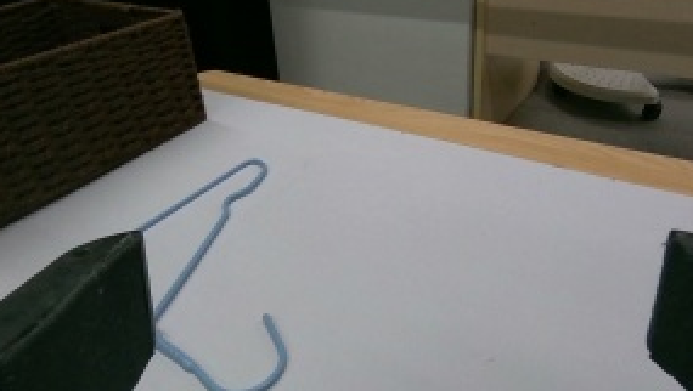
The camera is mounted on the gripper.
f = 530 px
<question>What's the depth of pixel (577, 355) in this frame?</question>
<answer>28.4 cm</answer>
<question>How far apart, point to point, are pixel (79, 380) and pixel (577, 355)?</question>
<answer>27.8 cm</answer>
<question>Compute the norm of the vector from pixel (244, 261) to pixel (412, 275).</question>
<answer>12.2 cm</answer>
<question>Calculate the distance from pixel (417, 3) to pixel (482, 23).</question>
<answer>19.4 cm</answer>
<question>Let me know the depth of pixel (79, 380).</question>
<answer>6.8 cm</answer>
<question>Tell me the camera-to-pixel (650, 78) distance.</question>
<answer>190.9 cm</answer>
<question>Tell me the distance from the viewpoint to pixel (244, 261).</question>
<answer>38.4 cm</answer>
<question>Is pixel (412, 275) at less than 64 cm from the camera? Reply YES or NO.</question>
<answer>YES</answer>
